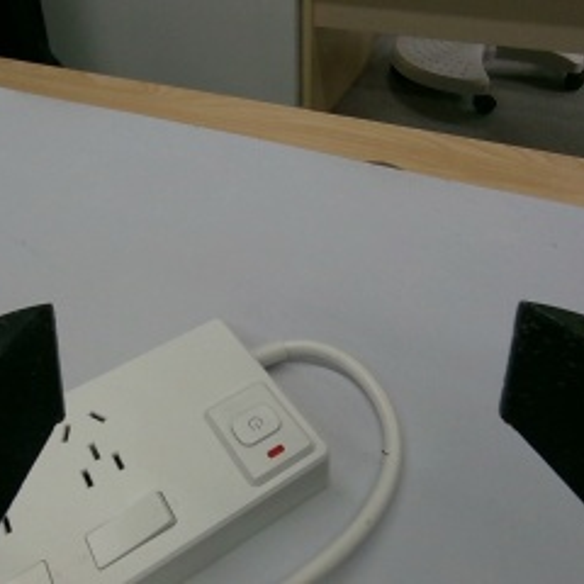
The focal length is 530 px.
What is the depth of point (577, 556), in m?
0.186
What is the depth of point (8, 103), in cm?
49.6
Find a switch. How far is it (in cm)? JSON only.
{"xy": [144, 519], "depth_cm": 18.3}
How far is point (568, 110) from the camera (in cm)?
147.7
